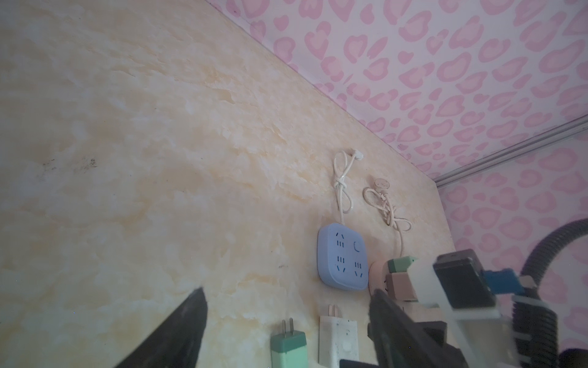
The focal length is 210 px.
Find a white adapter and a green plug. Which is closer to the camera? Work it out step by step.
White adapter: at (337, 330), depth ≈ 29.0 cm
Green plug: at (286, 343), depth ≈ 25.1 cm
Depths: 25.1 < 29.0
Closer: green plug
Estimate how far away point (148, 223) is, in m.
0.24
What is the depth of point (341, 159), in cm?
51.9
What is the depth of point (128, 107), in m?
0.28
